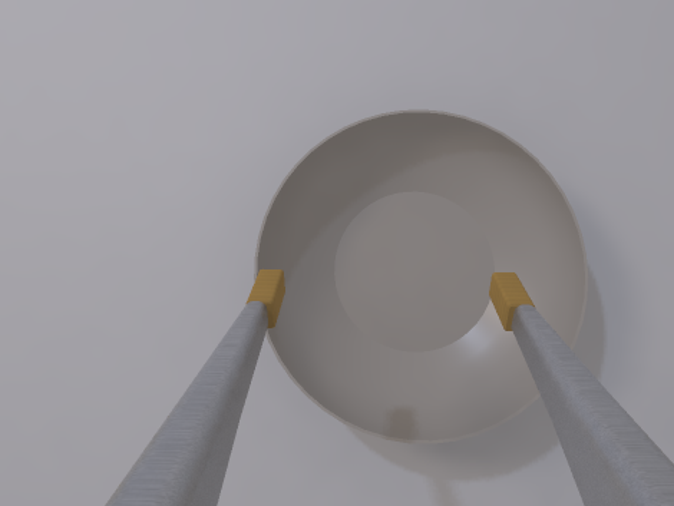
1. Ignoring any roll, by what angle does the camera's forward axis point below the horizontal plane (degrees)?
81 deg
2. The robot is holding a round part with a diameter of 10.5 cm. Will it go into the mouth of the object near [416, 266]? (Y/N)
Y
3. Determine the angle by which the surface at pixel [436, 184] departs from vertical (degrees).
62 deg
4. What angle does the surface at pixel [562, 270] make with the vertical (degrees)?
34 deg
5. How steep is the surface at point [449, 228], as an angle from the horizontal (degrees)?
0 deg
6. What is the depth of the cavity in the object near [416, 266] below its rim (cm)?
4.2 cm
